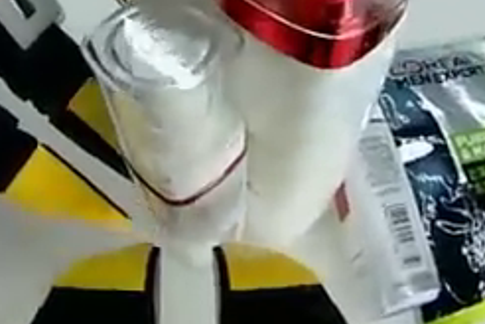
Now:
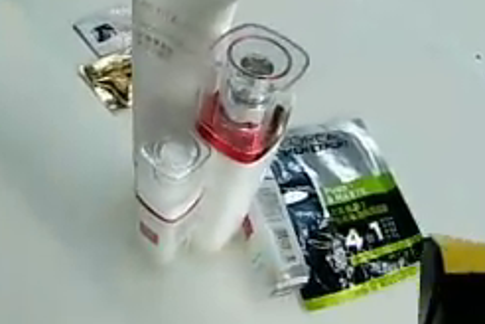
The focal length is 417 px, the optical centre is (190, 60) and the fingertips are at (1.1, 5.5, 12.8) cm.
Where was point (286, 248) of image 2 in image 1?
[405, 240]
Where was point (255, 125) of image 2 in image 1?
out of view
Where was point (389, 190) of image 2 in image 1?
out of view
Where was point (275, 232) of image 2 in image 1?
[388, 212]
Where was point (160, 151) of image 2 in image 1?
[132, 41]
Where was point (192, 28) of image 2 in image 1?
out of view
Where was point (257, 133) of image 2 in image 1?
out of view
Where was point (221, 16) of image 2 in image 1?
out of view
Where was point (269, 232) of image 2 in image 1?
[378, 212]
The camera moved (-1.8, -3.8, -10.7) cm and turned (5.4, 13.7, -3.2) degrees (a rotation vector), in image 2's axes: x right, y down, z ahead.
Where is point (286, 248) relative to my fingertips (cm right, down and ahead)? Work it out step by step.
Same point in image 1: (405, 240)
Lens distortion: noticeable, but triangulation still works here
Corrected for the turn = (405, 240) rotated by (-5.4, -13.7, 3.2) degrees = (287, 279)
Parallax in y = 279 - 248 = 31 px
Pixels from centre = 279 - 60 = 219 px
Depth = (focal length * move down - pixels from centre * move ahead) / parallax = (417 * (-3.8) - 219 * (-10.7)) / 31 = (-1584.6 - (-2343.3)) / 31 = 758.7 / 31 = 24.5 cm
Right of the camera: about 6.2 cm
Down from the camera: about 12.1 cm
From the fingertips = (right, down, depth) - fingertips = (6.2, 12.1, 24.5) - (1.1, 5.5, 12.8) = (5.1, 6.6, 11.7) cm
Between the fingers? no
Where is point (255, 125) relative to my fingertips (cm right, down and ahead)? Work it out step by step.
Same point in image 1: out of view, so can't triangulate
Depth: about 18.6 cm
Right of the camera = (x - centre x) * depth / focal length = (255 - 190) * 18.6 / 417 = 2.9 cm
Down from the camera = (y - centre y) * depth / focal length = (125 - 60) * 18.6 / 417 = 2.9 cm
From the fingertips = (right, down, depth) - fingertips = (2.9, 2.9, 18.6) - (1.1, 5.5, 12.8) = (1.8, -2.6, 5.8) cm
Between the fingers? no
